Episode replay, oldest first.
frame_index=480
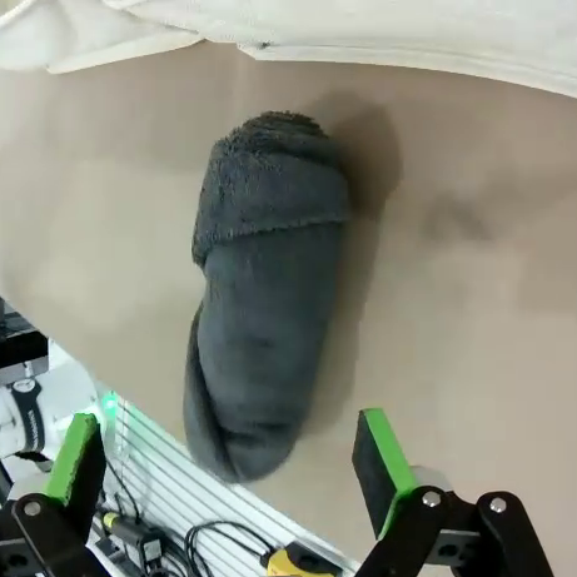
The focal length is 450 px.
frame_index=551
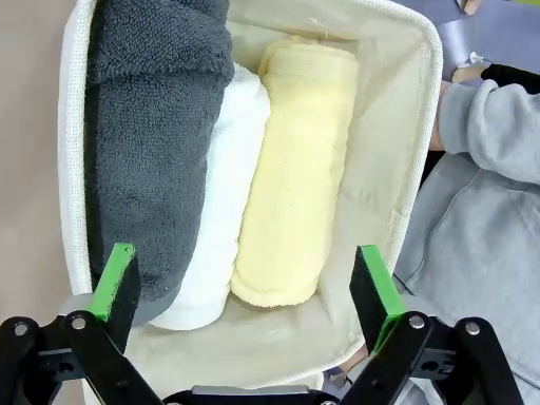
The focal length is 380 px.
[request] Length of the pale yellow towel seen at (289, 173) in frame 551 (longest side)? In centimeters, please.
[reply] About 20.3 cm, I think.
